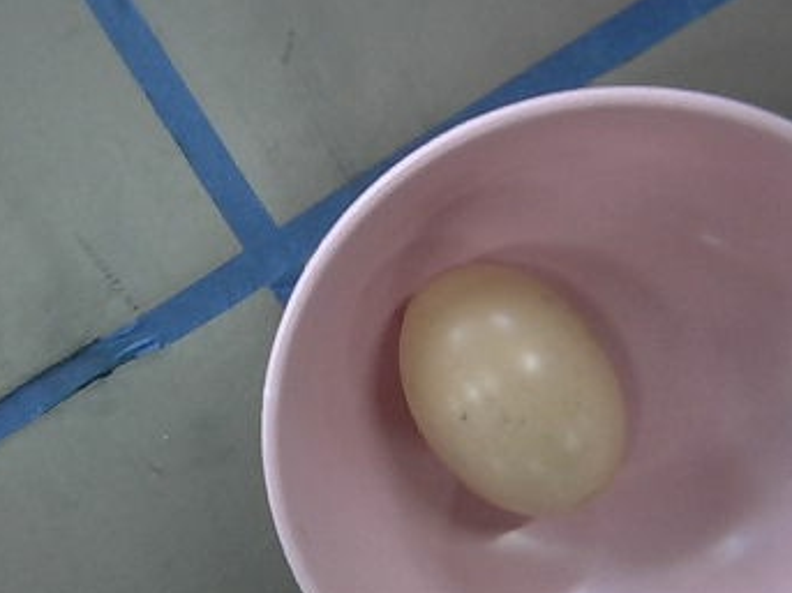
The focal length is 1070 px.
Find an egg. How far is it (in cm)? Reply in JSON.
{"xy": [511, 391], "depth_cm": 22.6}
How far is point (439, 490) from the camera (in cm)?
25.2
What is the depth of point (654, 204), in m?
0.227
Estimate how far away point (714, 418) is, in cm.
24.4
